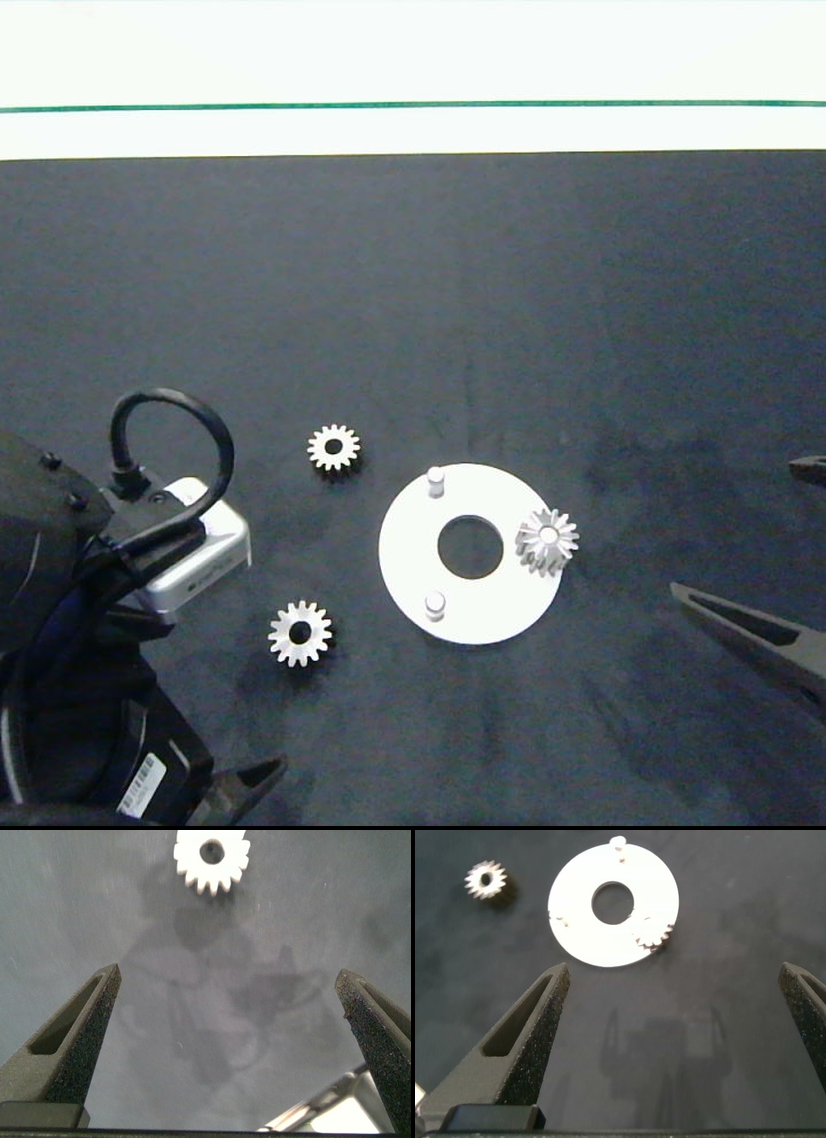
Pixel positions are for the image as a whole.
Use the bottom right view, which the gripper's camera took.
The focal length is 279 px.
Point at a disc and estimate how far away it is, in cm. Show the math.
Position in the image: (613, 903)
Edges: (548, 905), (678, 905)
Size in the image = 678 - 548 = 130 px
Real size ≈ 14.0 cm
Distance from the camera = focal length * real size / size in the image = 279 * 14.0 / 130 = 30.0 cm
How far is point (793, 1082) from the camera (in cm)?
27.0
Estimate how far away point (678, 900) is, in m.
0.300
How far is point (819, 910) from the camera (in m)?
0.289
